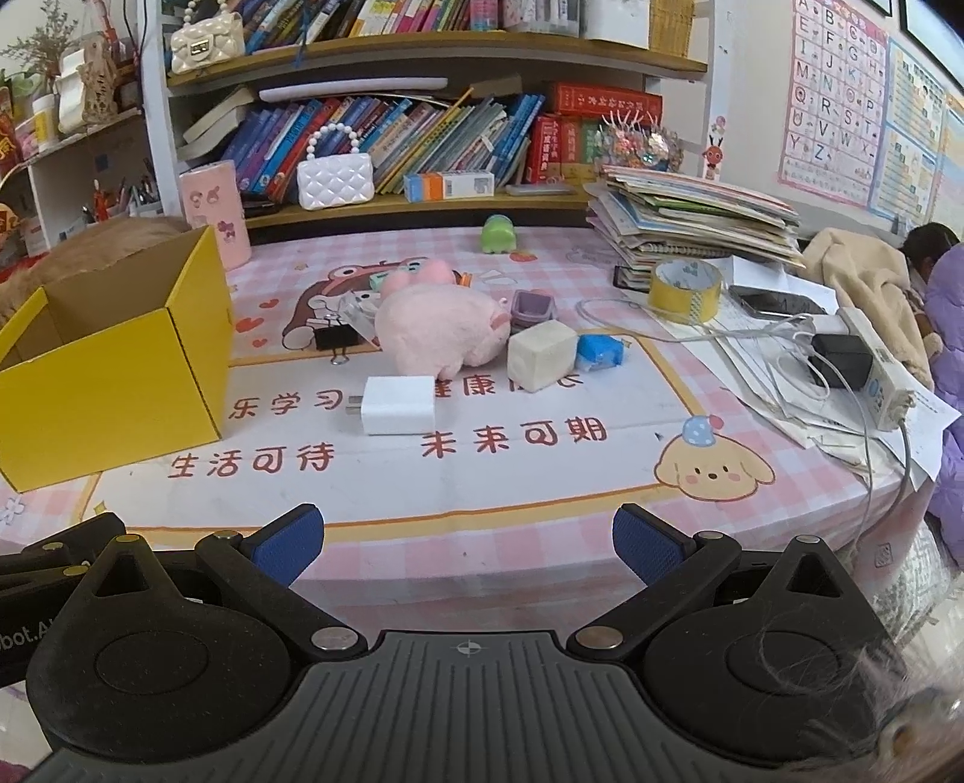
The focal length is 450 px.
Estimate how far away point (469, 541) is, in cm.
25.2
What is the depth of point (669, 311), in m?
0.448
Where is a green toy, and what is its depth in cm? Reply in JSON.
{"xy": [497, 232], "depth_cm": 57.5}
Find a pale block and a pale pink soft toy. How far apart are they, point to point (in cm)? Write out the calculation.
Pale block: pixel (540, 352), depth ≈ 33.4 cm
Pale pink soft toy: pixel (433, 330), depth ≈ 33.0 cm
Offset in the image plane ≈ 8.2 cm
Depth offset = 33.4 - 33.0 = 0.4 cm
Straight-line distance = √(offset in the image plane² + depth offset²) = √(8.2² + 0.4²) = 8.2 cm
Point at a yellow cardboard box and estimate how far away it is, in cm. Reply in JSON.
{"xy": [112, 360], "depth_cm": 23.8}
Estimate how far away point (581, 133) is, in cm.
72.8
